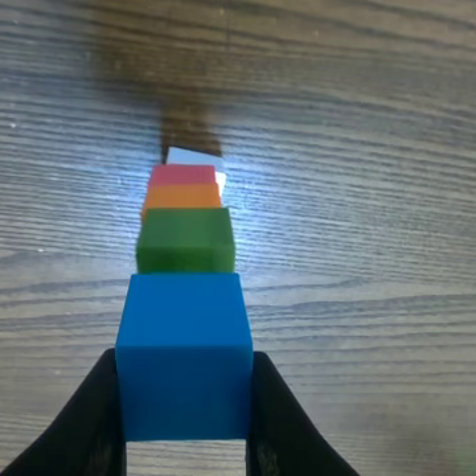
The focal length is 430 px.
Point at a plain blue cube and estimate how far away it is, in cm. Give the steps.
Pixel: (185, 335)
Opposite edges: (184, 274), (184, 439)
Span in pixels = 439 − 274 = 165 px
Physical span ≈ 3.5 cm
Distance from the camera = focal length × physical span ÷ span in pixels = 430 × 3.5 ÷ 165 = 9.1 cm
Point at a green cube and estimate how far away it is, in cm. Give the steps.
Pixel: (185, 243)
Opposite edges: (139, 241), (233, 239)
Span in pixels = √((233 − 139)² + (241 − 239)²) = 94 px
Physical span ≈ 2.5 cm
Distance from the camera = focal length × physical span ÷ span in pixels = 430 × 2.5 ÷ 94 = 11.4 cm
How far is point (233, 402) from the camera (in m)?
0.083
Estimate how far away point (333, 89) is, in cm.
19.5
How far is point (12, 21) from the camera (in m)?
0.184
